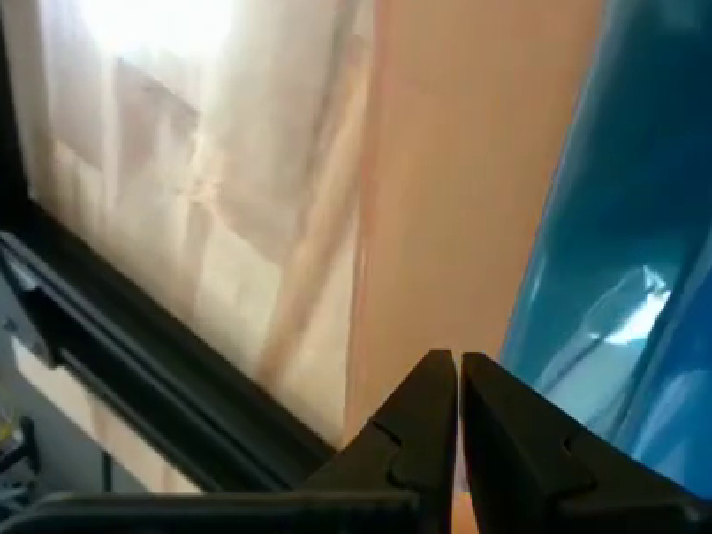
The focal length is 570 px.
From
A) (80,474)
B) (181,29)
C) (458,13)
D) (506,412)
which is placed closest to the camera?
(506,412)

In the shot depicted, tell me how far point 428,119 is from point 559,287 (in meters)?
0.050

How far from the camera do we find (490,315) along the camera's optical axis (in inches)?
5.94

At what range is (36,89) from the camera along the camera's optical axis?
0.229 metres

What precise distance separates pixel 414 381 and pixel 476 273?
0.063 m

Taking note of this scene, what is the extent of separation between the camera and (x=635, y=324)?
119 millimetres

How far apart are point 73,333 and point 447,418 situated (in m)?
0.257

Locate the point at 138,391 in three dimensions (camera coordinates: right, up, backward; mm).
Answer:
(-100, -58, -275)

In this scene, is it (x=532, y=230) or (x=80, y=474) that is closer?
(x=532, y=230)

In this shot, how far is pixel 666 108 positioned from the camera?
0.320 ft

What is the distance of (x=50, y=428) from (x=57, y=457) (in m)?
0.337

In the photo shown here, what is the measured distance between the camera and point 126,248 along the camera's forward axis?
24.8 cm

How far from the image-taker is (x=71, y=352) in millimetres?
291

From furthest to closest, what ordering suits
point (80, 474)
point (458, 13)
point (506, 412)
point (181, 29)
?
1. point (80, 474)
2. point (181, 29)
3. point (458, 13)
4. point (506, 412)

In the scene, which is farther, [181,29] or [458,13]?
[181,29]

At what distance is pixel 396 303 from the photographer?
6.64 inches

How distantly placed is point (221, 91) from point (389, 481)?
0.140 metres

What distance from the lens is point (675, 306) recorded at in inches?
4.41

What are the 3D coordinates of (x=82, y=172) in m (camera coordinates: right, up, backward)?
(-0.109, 0.038, -0.239)

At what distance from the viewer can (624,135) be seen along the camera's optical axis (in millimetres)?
104

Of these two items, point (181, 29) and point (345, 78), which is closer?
point (345, 78)

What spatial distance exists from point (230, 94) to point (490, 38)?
0.082m

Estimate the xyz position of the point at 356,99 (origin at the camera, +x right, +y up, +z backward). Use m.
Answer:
(0.000, 0.042, -0.144)
